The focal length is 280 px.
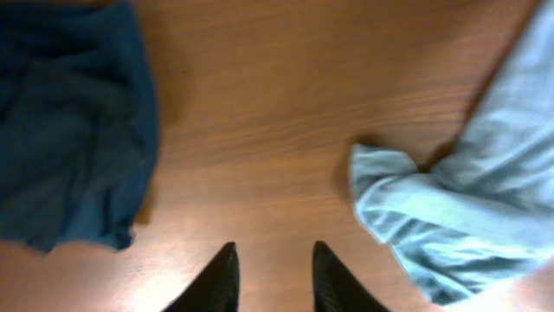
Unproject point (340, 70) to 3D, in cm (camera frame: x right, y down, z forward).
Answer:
(6.5, -8.9, 29.2)

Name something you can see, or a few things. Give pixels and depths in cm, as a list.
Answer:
- navy garment (70, 121): 25.5 cm

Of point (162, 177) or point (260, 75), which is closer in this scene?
point (260, 75)

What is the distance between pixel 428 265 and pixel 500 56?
0.763ft

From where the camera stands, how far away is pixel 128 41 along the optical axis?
0.889ft

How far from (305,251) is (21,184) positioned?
29.8cm

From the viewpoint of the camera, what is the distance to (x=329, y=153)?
312 millimetres

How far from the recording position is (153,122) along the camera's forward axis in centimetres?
30.5

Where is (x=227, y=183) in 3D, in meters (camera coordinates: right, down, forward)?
(-0.059, 0.031, 0.330)

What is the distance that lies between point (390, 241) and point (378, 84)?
177 millimetres

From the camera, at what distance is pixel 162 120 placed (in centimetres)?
32.1

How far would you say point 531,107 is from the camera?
282 mm

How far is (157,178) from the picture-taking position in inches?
13.26

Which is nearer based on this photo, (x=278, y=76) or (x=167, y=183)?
(x=278, y=76)

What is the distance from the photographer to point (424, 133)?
298mm

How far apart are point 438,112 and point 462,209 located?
104mm

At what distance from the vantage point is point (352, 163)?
30.5cm

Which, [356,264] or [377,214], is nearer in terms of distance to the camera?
[377,214]
